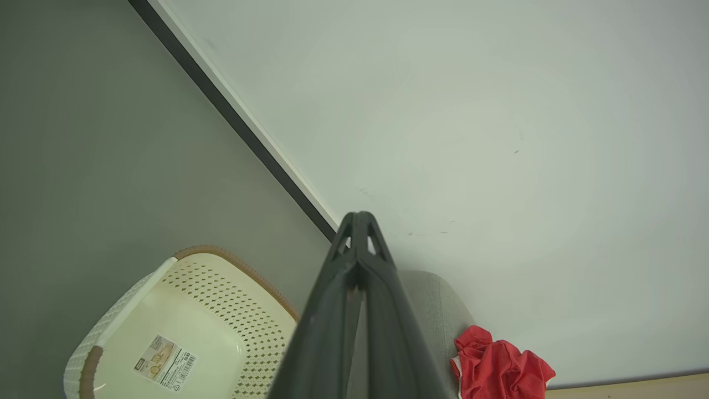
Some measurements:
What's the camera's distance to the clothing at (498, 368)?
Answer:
approximately 53.3 centimeters
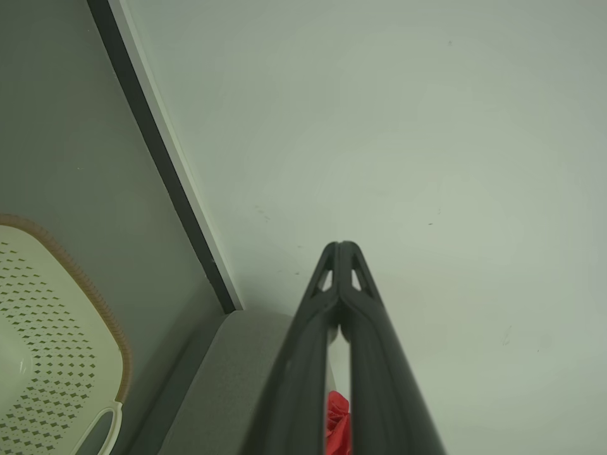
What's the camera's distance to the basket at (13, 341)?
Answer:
approximately 40.8 centimeters
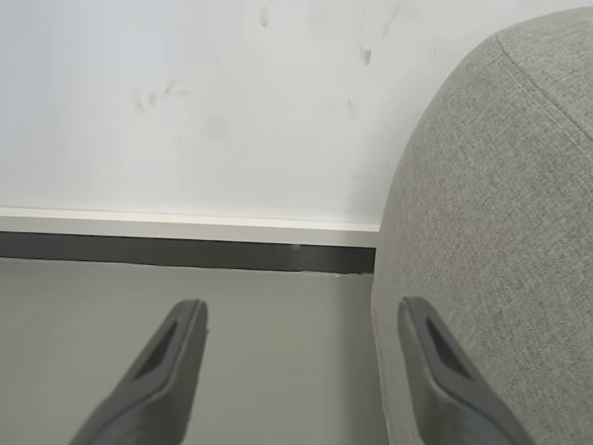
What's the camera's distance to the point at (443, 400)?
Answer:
approximately 7.7 centimeters
